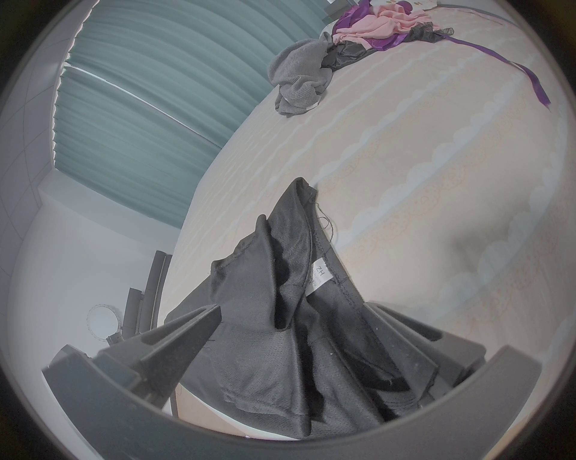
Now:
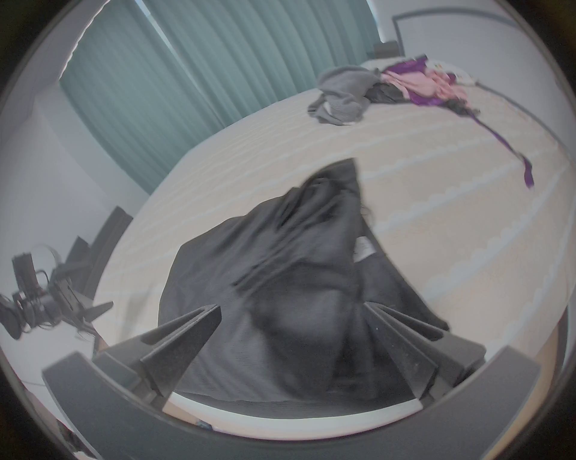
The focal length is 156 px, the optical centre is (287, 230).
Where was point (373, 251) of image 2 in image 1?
[330, 276]
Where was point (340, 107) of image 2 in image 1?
[293, 95]
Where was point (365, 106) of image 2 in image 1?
[327, 78]
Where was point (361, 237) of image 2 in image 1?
[317, 260]
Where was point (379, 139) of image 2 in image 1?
[341, 112]
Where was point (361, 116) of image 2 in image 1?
[324, 92]
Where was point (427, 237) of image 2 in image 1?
[406, 243]
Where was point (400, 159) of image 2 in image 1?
[367, 129]
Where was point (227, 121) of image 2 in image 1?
[222, 141]
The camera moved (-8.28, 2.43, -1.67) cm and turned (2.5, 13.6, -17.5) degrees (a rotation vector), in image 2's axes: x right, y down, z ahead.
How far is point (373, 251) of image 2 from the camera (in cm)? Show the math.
In image 1: (330, 276)
Lens distortion: too large to triangulate
Estimated depth ≈ 13.0 cm
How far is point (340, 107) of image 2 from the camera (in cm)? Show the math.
In image 1: (293, 95)
Lens distortion: too large to triangulate
Estimated depth ≈ 26.5 cm
